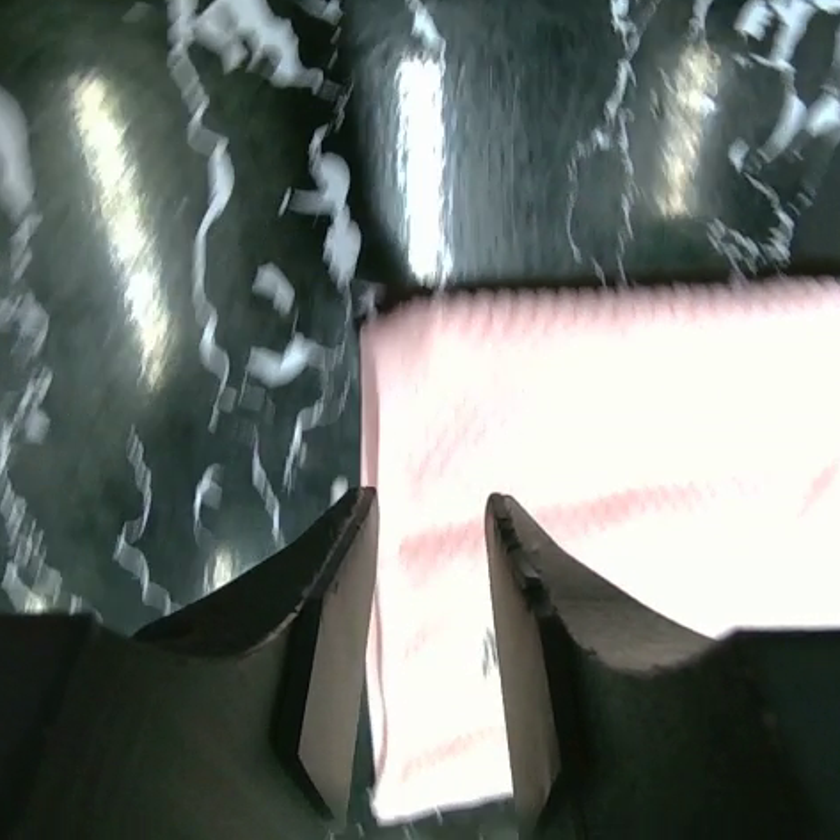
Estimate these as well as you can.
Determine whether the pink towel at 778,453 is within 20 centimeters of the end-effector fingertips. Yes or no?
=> Yes
